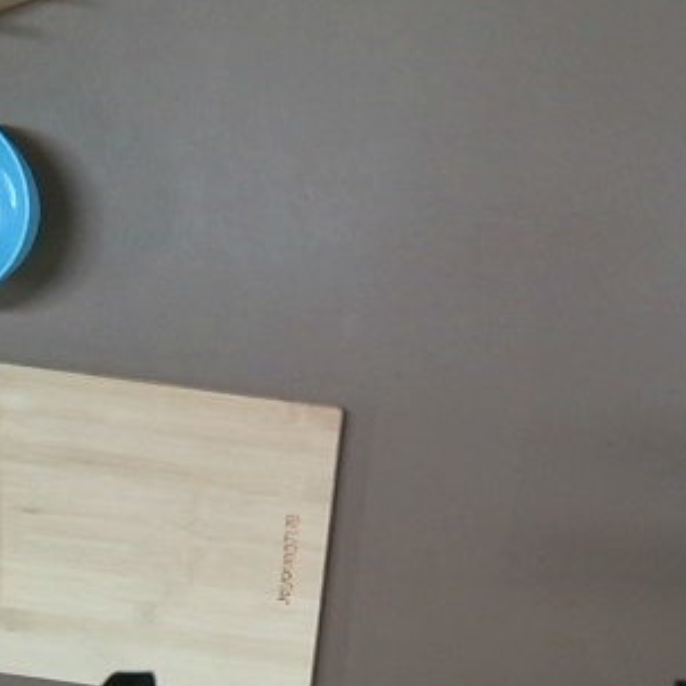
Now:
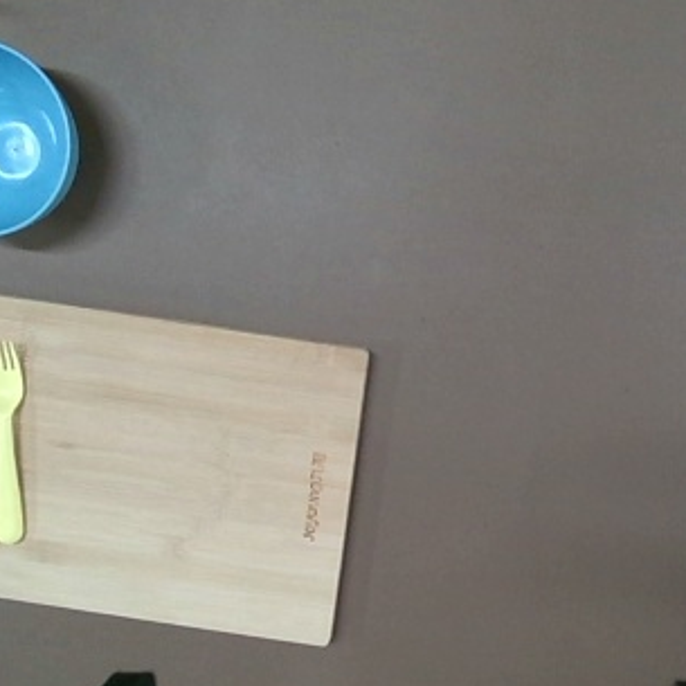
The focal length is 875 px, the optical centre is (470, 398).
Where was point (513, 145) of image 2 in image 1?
[487, 195]
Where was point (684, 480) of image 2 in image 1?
[670, 535]
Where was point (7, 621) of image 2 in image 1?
out of view
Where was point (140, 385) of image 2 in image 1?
[107, 448]
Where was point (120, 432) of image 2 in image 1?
[87, 497]
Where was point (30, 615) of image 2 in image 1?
out of view
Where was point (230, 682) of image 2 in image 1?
out of view
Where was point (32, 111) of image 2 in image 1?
out of view
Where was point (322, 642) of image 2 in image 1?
out of view
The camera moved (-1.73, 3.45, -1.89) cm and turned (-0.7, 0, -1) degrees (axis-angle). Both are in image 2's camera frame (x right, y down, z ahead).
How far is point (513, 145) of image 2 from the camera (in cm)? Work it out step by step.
In image 1: (487, 195)
Lens distortion: small
Without the rotation = (487, 195) rotated by (0.7, 0, 1) degrees = (491, 184)
Shift in y = 184 - 145 = 39 px
Pixels from centre = 184 - 398 = -214 px
Depth = (focal length · move down - pixels from centre · move ahead) / shift = (875 · 3.45 - (-214) · (-1.89)) / 39 = (3018.75 - 404.46) / 39 = 2614.29 / 39 = 67.0 cm
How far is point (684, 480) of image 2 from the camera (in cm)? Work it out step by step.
In image 1: (670, 535)
Lens distortion: small
Without the rotation = (670, 535) rotated by (0.7, 0, 1) degrees = (667, 528)
Shift in y = 528 - 480 = 48 px
Pixels from centre = 528 - 398 = 130 px
Depth = (focal length · move down - pixels from centre · move ahead) / shift = (875 · 3.45 - 130 · (-1.89)) / 48 = (3018.75 - (-245.7)) / 48 = 3264.45 / 48 = 68.0 cm
